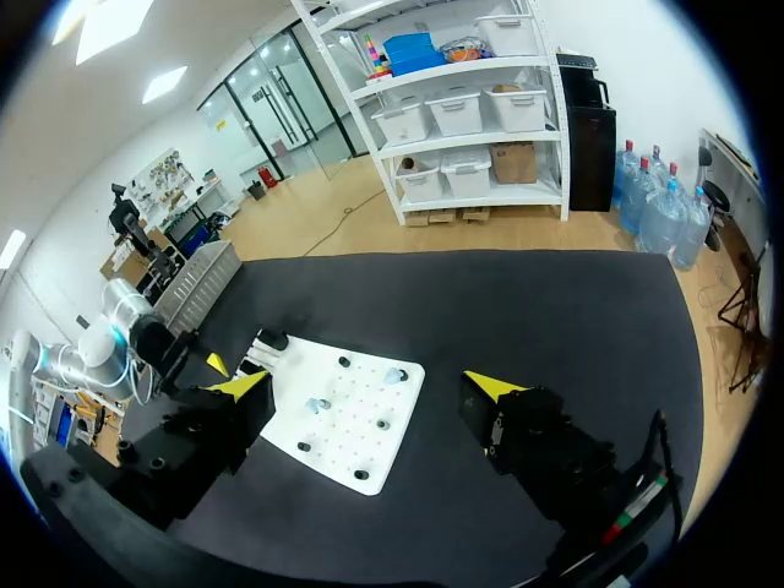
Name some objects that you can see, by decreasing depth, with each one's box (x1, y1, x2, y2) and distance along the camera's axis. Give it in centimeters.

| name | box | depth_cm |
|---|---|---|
| white storage bin | [396, 165, 445, 202] | 153.2 |
| white storage bin | [441, 147, 491, 198] | 132.7 |
| cardboard box | [491, 142, 538, 184] | 128.4 |
| white metal shelf | [401, 178, 562, 212] | 126.4 |
| white storage bin | [371, 97, 431, 143] | 123.6 |
| white metal shelf | [379, 121, 561, 159] | 107.3 |
| white storage bin | [425, 87, 483, 136] | 106.8 |
| white storage bin | [485, 86, 546, 132] | 88.9 |
| gray plastic crate | [154, 240, 241, 336] | 51.2 |
| white perforated board | [246, 336, 425, 496] | 27.2 |

